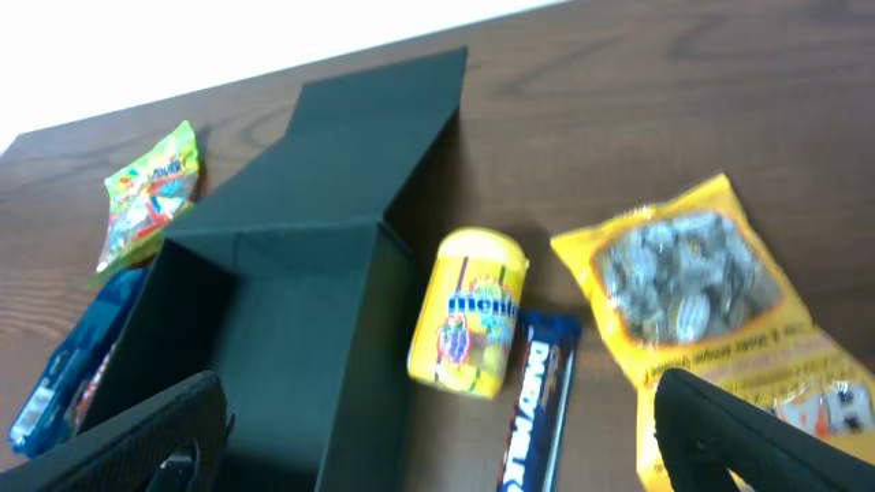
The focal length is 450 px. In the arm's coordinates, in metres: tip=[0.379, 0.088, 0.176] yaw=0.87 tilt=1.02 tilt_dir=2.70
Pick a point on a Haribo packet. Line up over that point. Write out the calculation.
Haribo packet: at (700, 309)
Where the gripper would land: (563, 467)
Offset right in the picture ≈ 0.082 m
Offset up in the picture ≈ 0.068 m
Picture right, in the arm's axes = (cos(yaw), sin(yaw)) = (cos(0.87), sin(0.87)) = (0.645, 0.764)
Picture up, in the arm's axes = (-sin(yaw), cos(yaw)) = (-0.764, 0.645)
Move = offset right · picture right + offset up · picture up = 0.082 · (0.645, 0.764) + 0.068 · (-0.764, 0.645) = (0.001, 0.107) m
New position = tip + move = (0.379, 0.088) + (0.001, 0.107) = (0.380, 0.195) m
Distance to move = √(0.001² + 0.107²) = 0.107 m
Lined up to begin with (within 0.02 m)? 0.107 ≥ 0.02, so no
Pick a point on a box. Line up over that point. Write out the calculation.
Box: at (278, 305)
Where the gripper would land: (563, 467)
Offset right in the picture ≈ -0.216 m
Offset up in the picture ≈ 0.127 m
Picture right, in the arm's axes = (cos(yaw), sin(yaw)) = (cos(0.87), sin(0.87)) = (0.645, 0.764)
Picture up, in the arm's axes = (-sin(yaw), cos(yaw)) = (-0.764, 0.645)
Move = offset right · picture right + offset up · picture up = -0.216 · (0.645, 0.764) + 0.127 · (-0.764, 0.645) = (-0.236, -0.083) m
New position = tip + move = (0.379, 0.088) + (-0.236, -0.083) = (0.143, 0.005) m
Distance to move = √((-0.236)² + (-0.083)²) = 0.250 m
Lined up to begin with (within 0.02 m)? 0.250 ≥ 0.02, so no
